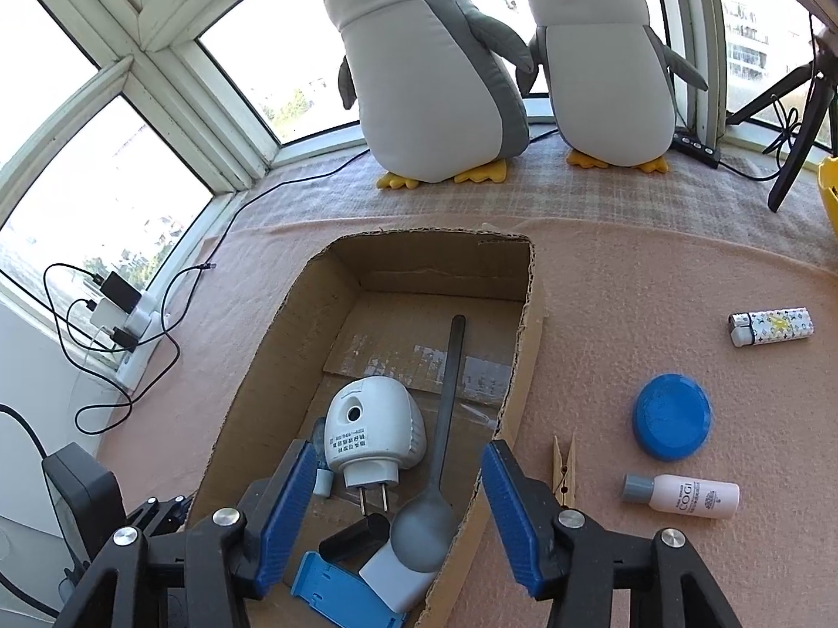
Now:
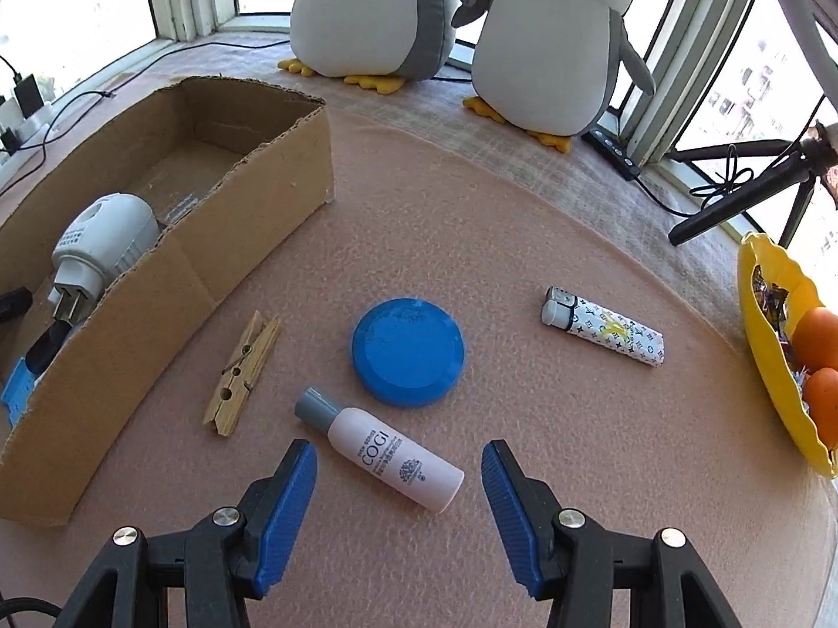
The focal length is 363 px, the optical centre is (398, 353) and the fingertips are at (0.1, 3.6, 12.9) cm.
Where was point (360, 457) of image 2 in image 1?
[678, 507]
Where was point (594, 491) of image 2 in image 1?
[804, 454]
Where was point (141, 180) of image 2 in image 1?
[336, 350]
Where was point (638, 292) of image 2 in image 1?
[776, 278]
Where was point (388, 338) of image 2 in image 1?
[661, 415]
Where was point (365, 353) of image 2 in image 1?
[651, 433]
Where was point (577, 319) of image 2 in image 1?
[756, 332]
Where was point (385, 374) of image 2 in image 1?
[669, 442]
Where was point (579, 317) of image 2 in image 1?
[756, 330]
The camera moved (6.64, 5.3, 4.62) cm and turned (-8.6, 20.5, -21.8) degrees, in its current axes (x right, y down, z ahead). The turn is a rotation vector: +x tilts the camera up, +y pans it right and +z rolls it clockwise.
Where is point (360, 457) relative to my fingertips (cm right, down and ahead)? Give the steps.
Match in image 1: (678, 507)
Lens distortion: too large to triangulate
Depth ≈ 13.3 cm
Right of the camera = (x − centre x) × depth / focal length = (360 − 398) × 13.3 / 363 = -1.4 cm
Down from the camera = (y − centre y) × depth / focal length = (457 − 353) × 13.3 / 363 = 3.8 cm
From the fingertips = (right, down, depth) − fingertips = (-1.4, 3.8, 13.3) − (0.1, 3.6, 12.9) = (-1.5, 0.2, 0.4) cm
Between the fingers? yes
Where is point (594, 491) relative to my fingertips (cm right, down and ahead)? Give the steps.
Match in image 1: (804, 454)
Lens distortion: too large to triangulate
Depth ≈ 14.8 cm
Right of the camera ≈ 9.5 cm
Down from the camera ≈ 6.7 cm
From the fingertips = (right, down, depth) − fingertips = (9.5, 6.7, 14.8) − (0.1, 3.6, 12.9) = (9.4, 3.1, 1.9) cm
Between the fingers? no
